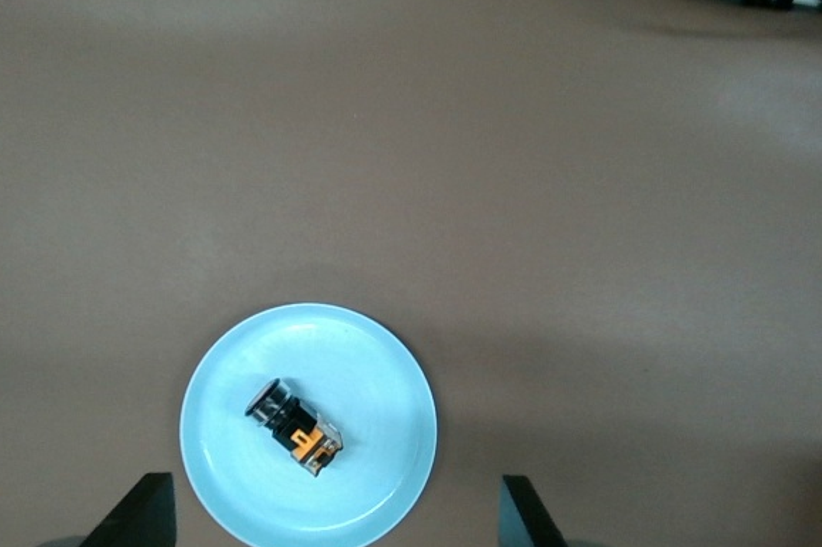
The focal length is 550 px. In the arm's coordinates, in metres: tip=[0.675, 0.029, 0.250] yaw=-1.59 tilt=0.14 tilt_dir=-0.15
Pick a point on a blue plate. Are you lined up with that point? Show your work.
Blue plate: pixel (340, 361)
Going straight down, the gripper lands at: (352, 397)
Error right in the image ≈ -0.009 m
Error up in the image ≈ 0.027 m
Image right, in the arm's axes = (cos(yaw), sin(yaw)) = (cos(-1.59), sin(-1.59)) = (-0.019, -1.000)
Image up, in the arm's axes = (-sin(yaw), cos(yaw)) = (1.000, -0.019)
Move = error right * image right + error up * image up = -0.009 * (-0.019, -1.000) + 0.027 * (1.000, -0.019) = (0.027, 0.008) m
Goal = tip + move = (0.675, 0.029) + (0.027, 0.008) = (0.702, 0.037) m
Length of the move = sqrt(0.027^2 + 0.008^2) = 0.028 m
Lined up (within 0.02 m)? 0.028 >= 0.02, so no
